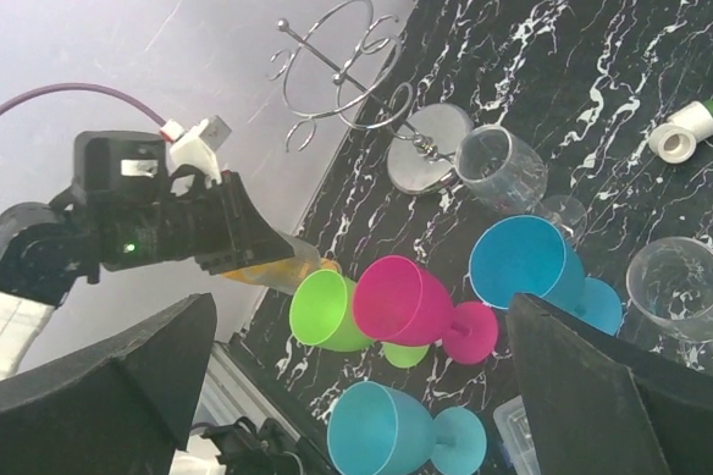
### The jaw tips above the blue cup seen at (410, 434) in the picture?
Yes

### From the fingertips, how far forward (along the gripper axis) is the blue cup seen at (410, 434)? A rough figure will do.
8 cm

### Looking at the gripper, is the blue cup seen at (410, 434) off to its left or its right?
Right

